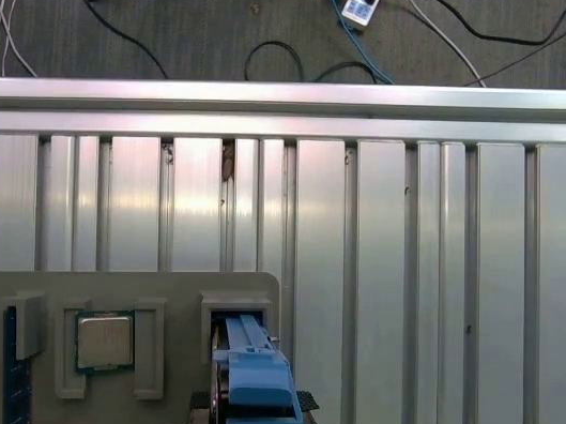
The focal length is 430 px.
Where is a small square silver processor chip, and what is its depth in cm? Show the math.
Pixel: (104, 335)
Edge pixels: (77, 341), (132, 341)
Apparent size = 132 − 77 = 55 px
Actual size ≈ 3.2 cm
Depth = focal length × actual size / apparent size = 430 × 3.2 / 55 = 25.0 cm
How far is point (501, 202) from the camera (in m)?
0.278
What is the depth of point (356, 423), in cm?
27.3
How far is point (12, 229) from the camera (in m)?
0.274
